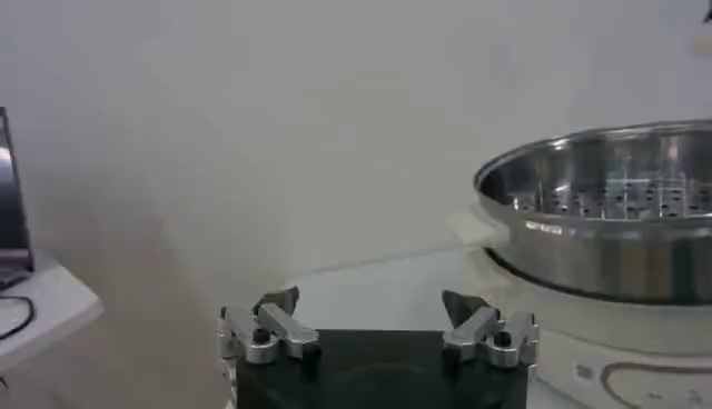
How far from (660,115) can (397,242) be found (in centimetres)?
50.0

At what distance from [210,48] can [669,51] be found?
0.75m

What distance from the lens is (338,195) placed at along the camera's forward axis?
2.382 ft

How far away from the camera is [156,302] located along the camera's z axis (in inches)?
33.60

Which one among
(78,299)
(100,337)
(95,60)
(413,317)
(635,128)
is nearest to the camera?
(78,299)

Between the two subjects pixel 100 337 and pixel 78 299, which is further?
pixel 100 337

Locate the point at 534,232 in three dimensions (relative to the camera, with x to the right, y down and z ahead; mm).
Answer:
(165, 26, 332)

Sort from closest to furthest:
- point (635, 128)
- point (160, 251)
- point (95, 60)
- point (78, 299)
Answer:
point (78, 299), point (635, 128), point (95, 60), point (160, 251)

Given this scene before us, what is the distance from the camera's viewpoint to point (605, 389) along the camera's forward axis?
1.134 feet

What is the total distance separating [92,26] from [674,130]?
897mm

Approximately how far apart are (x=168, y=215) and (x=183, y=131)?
18.6 centimetres

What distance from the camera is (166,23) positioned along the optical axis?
0.63 metres

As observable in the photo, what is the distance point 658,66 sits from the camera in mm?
580

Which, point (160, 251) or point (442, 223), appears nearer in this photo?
point (442, 223)

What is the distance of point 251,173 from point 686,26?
753 mm

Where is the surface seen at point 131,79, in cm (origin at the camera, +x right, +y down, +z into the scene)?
(-40.7, -23.0, 66.9)

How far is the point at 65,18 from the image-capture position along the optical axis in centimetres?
63.6

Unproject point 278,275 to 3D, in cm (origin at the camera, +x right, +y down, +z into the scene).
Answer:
(-16.4, 15.4, 80.3)

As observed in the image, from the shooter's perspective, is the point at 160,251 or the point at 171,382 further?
the point at 171,382

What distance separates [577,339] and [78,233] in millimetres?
932

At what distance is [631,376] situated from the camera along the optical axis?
32.7 centimetres

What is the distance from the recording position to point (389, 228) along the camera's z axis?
0.74 m

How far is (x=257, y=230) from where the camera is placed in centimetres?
76.8
